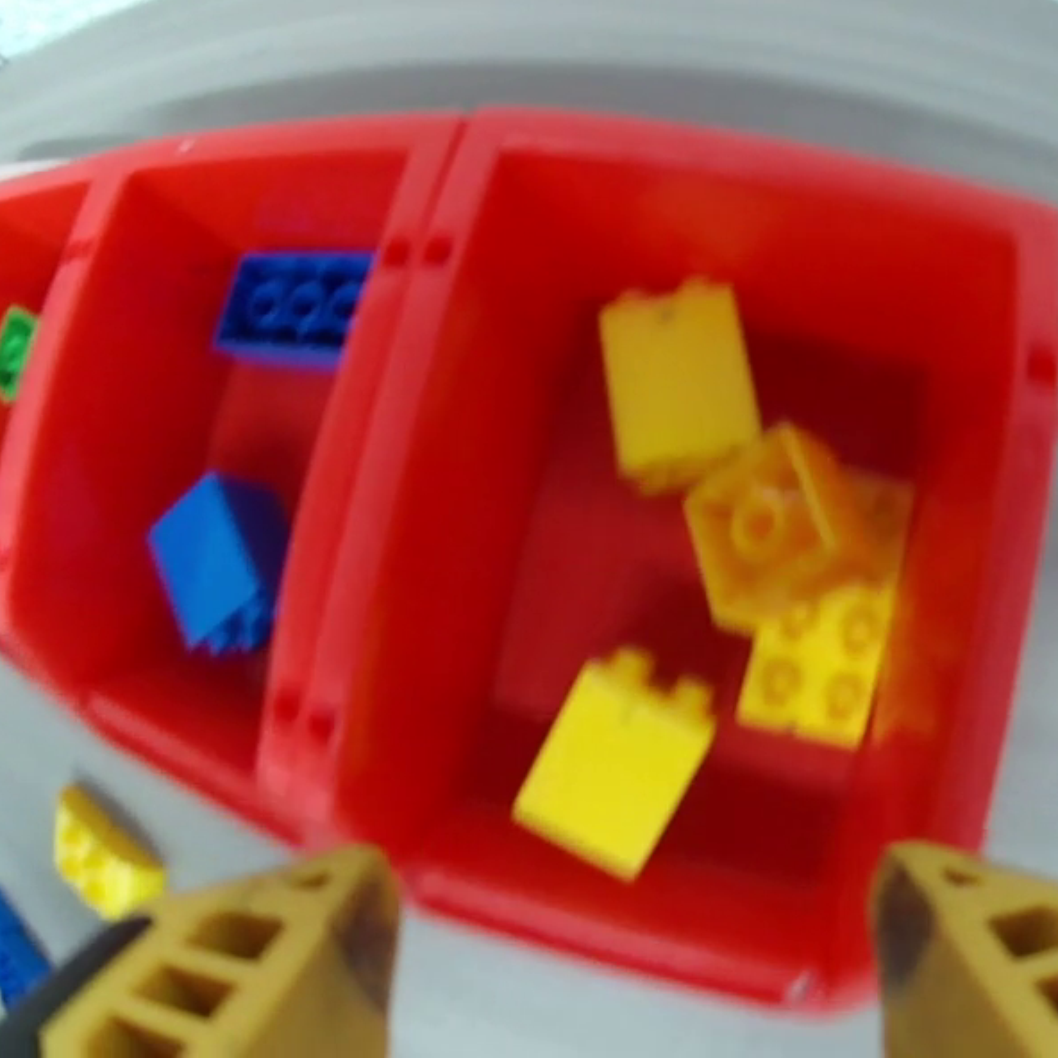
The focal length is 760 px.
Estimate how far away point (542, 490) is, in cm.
20.1
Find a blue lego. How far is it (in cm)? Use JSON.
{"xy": [218, 545], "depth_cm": 18.0}
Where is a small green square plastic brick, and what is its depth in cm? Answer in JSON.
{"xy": [25, 331], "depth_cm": 20.0}
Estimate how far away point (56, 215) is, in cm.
18.2
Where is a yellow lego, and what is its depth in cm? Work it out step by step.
Location: (626, 746)
Opposite edges: (554, 726), (683, 791)
Size in pixels = sqrt((683 - 554)^2 + (791 - 726)^2) = 144 px
Real size ≈ 3.2 cm
Depth = focal length * real size / size in pixels = 760 * 3.2 / 144 = 16.9 cm
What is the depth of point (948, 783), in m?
0.107
